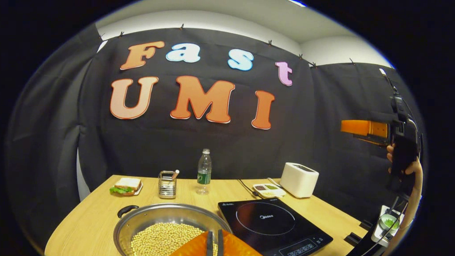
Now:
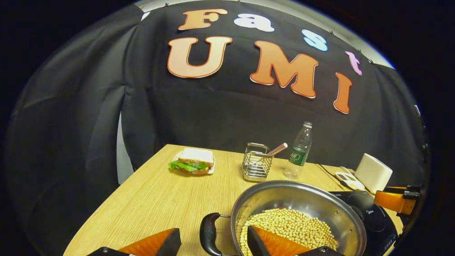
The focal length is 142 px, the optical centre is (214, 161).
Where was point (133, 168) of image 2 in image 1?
[92, 193]
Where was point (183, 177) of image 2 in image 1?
[118, 197]
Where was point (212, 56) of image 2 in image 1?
[142, 97]
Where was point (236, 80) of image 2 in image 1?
[160, 118]
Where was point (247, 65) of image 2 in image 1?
[169, 102]
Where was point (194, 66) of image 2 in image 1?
[128, 108]
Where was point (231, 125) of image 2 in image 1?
[159, 155]
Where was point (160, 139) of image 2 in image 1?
[109, 169]
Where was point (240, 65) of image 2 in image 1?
[164, 103]
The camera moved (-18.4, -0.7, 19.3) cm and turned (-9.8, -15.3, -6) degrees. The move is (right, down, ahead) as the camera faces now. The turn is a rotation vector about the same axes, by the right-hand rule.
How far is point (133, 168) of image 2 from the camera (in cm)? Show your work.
Same point in image 1: (92, 193)
Lens distortion: too large to triangulate
Depth ≈ 71.8 cm
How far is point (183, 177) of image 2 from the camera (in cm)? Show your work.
Same point in image 1: (118, 197)
Lens distortion: too large to triangulate
Depth ≈ 39.9 cm
